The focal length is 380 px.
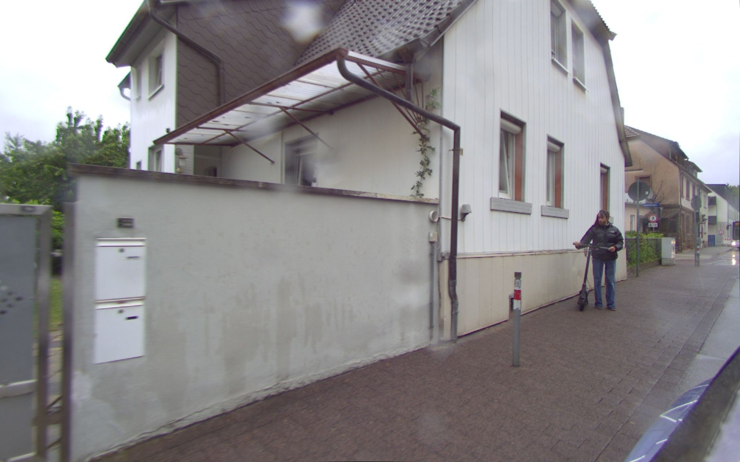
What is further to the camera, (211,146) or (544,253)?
(211,146)

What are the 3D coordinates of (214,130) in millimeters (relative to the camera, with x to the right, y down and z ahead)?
(-2784, -1709, 7075)

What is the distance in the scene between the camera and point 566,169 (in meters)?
7.59

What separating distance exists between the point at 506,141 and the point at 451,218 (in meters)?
2.51

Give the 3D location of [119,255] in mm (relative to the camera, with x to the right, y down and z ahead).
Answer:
(-1661, 192, 2590)

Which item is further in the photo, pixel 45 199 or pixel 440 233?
pixel 45 199

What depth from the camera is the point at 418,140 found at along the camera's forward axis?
4.89 m

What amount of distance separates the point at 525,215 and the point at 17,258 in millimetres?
6131

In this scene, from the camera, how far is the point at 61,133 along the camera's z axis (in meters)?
19.7

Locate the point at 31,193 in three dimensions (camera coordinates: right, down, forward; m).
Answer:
(-15.72, -1.51, 17.99)

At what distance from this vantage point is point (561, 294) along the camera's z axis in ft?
23.8

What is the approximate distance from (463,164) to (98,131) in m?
22.5

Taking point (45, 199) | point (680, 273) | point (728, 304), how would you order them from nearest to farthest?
point (728, 304)
point (680, 273)
point (45, 199)

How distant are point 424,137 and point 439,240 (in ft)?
4.09

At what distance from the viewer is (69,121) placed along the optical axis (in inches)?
788

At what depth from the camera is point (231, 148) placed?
27.8 ft

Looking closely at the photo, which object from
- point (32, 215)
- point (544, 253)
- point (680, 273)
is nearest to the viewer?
point (32, 215)

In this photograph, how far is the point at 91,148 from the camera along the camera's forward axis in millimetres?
20429

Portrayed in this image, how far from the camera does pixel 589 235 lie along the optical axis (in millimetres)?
7001

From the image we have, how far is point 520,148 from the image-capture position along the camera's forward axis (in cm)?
637

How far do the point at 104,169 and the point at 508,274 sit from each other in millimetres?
20384

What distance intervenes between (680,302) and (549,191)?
3.19 meters

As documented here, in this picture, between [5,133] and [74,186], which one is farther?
[5,133]
